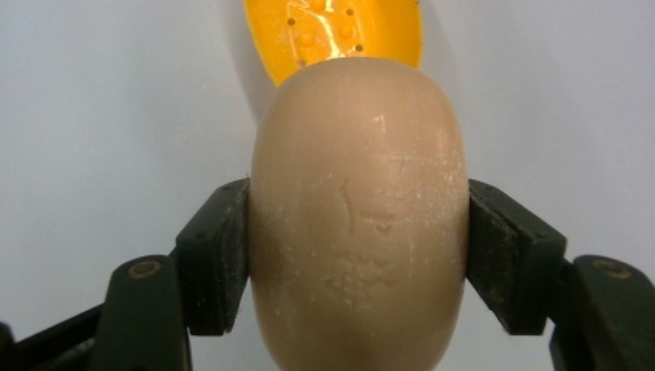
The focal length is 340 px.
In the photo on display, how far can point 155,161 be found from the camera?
19.0 cm

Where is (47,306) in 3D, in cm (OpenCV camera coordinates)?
(-15.2, 6.6, 18.1)

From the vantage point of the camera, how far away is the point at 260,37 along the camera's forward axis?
156 mm

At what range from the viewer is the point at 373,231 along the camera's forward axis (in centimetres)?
7.0

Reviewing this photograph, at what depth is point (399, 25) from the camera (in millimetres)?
163

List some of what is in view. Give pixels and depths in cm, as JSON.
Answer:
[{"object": "egg", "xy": [359, 217], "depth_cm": 7.0}, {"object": "bowl", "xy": [335, 31], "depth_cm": 15.7}]

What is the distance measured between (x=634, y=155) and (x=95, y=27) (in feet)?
1.076

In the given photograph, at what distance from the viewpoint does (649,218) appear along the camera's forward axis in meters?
0.192

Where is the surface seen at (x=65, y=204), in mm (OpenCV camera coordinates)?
(-146, 11, 187)

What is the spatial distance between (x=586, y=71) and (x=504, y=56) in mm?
51

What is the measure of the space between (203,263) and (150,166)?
5.83 inches

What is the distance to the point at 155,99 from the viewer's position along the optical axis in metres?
0.194

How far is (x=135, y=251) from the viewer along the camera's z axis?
0.606 feet

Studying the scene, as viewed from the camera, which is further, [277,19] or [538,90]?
[538,90]

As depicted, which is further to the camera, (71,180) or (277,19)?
(71,180)

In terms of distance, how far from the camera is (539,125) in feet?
0.647
